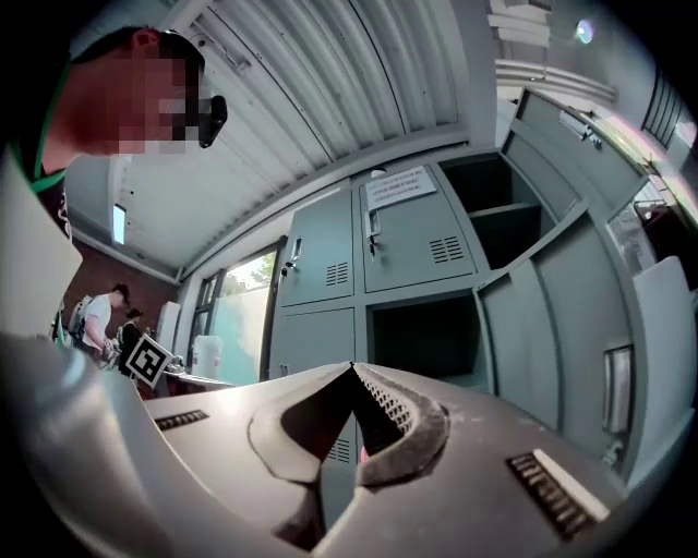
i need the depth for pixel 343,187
136.4 cm
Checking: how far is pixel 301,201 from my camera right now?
158.2 cm
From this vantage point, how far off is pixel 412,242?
39.8 cm
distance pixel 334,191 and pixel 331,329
139.7 cm
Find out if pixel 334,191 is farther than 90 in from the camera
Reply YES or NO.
NO
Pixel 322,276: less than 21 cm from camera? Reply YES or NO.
NO
